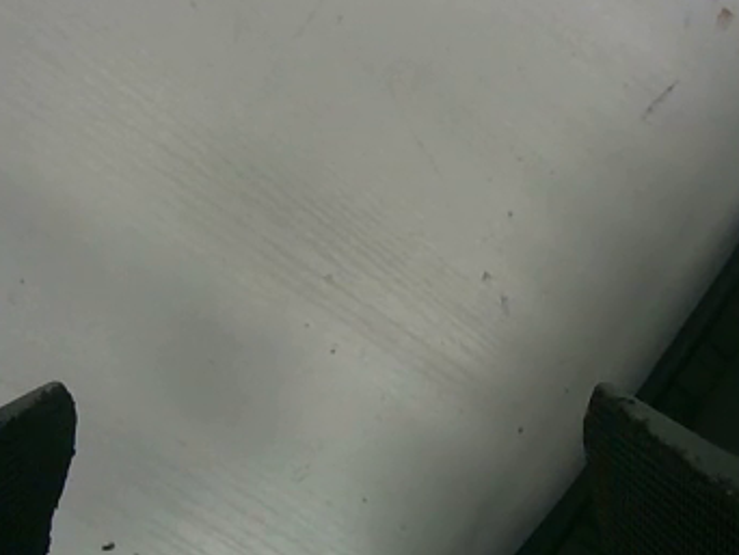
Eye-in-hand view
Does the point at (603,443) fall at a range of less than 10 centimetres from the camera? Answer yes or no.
no
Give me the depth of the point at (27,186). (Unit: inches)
~10.2 inches
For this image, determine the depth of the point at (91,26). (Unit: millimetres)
~263 millimetres
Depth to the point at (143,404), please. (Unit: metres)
~0.268 metres
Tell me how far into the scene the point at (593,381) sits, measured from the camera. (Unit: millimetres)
~301 millimetres
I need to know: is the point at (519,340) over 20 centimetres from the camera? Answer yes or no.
yes
